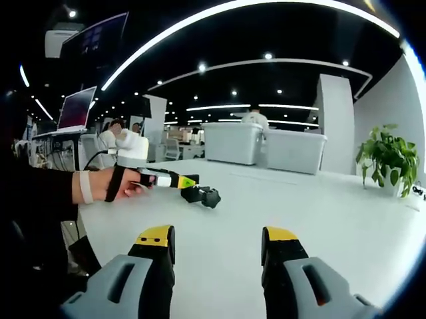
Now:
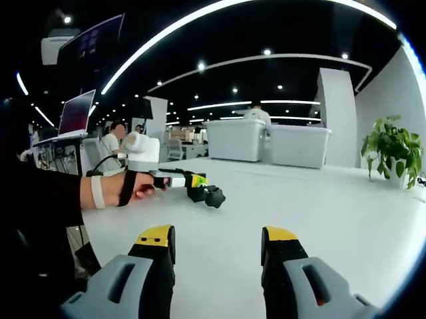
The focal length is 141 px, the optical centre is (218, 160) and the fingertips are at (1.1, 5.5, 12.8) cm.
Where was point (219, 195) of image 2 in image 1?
[214, 196]
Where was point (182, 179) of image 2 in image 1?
[168, 179]
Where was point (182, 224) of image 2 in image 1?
[178, 224]
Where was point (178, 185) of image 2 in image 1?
[164, 185]
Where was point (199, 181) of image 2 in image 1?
[185, 182]
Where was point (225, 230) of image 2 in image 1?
[220, 230]
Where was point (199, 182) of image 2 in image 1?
[186, 183]
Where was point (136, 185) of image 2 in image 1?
[123, 180]
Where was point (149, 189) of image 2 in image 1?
[138, 187]
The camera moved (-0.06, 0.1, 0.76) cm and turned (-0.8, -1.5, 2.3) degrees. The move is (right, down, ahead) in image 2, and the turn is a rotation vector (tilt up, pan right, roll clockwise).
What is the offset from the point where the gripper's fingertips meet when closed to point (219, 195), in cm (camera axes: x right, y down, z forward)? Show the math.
Same point in image 1: (214, 196)
Lens distortion: small
Without the rotation = (214, 196) rotated by (0.8, 1.5, -2.3) degrees = (219, 194)
Disparity in y = 194 - 195 = -1 px, too small to triangulate
Depth ≈ 25.1 cm
Right of the camera ≈ 0.1 cm
Down from the camera ≈ 6.4 cm
Offset = (right, down, depth) - fingertips = (0.1, 6.4, 25.1) - (1.1, 5.5, 12.8) = (-1.0, 0.9, 12.3) cm
Would closing now pinch that exact spot? no
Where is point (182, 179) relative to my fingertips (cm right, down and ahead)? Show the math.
Same point in image 1: (168, 179)
Lens distortion: small
Without the rotation = (168, 179) rotated by (0.8, 1.5, -2.3) degrees = (173, 179)
Disparity in x = 173 - 182 = -9 px, too small to triangulate
Depth ≈ 28.6 cm
Right of the camera ≈ -7.6 cm
Down from the camera ≈ 4.1 cm
Offset = (right, down, depth) - fingertips = (-7.6, 4.1, 28.6) - (1.1, 5.5, 12.8) = (-8.7, -1.4, 15.8) cm
Would closing now pinch that exact spot? no
